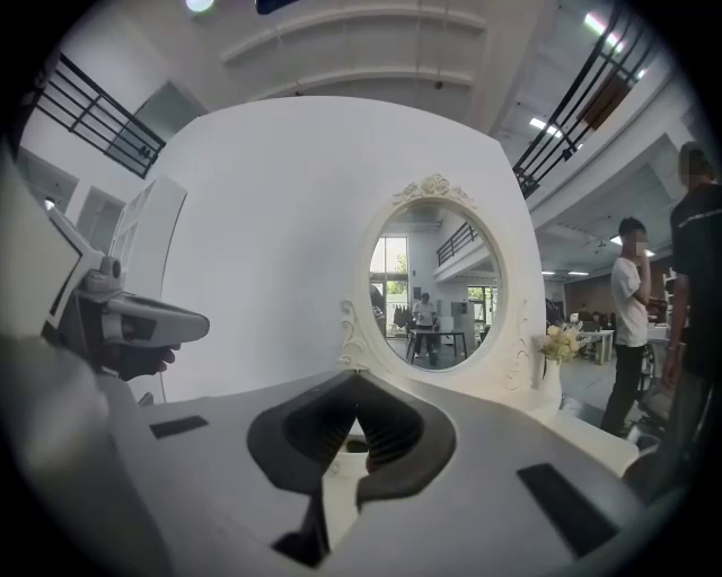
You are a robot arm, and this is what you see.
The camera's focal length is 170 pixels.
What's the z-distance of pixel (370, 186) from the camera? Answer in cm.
61.5 cm

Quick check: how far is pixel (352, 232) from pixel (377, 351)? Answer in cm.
40.5 cm

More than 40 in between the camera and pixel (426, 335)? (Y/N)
N

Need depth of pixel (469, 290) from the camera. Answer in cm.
53.9 cm

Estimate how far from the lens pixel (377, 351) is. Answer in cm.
46.5 cm

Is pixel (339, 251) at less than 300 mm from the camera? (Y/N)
N

